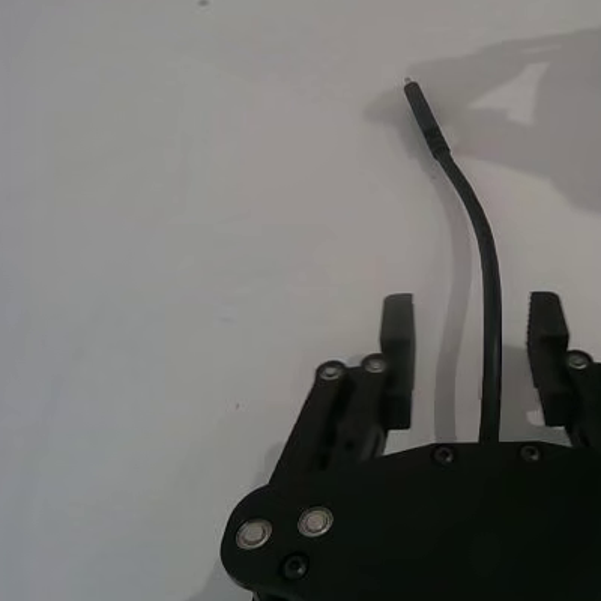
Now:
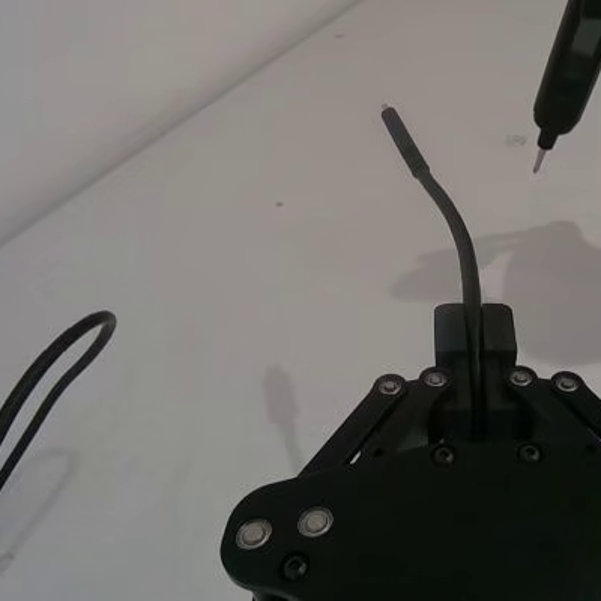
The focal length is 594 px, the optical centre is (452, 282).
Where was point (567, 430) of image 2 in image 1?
on the gripper
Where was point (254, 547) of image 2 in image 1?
on the gripper
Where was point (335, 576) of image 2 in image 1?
on the gripper
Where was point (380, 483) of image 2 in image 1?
on the gripper
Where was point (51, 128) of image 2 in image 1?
out of view
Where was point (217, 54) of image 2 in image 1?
out of view
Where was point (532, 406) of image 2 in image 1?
on the gripper
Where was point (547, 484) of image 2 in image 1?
on the gripper
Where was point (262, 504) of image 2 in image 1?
on the gripper
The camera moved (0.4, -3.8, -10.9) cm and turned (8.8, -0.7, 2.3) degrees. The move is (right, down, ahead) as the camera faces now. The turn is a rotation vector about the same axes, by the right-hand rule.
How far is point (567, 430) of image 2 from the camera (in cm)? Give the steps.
In image 1: it moves with the camera, so can't triangulate
Depth ≈ 14.0 cm
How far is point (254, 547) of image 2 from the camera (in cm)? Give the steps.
In image 1: it moves with the camera, so can't triangulate
Depth ≈ 10.0 cm
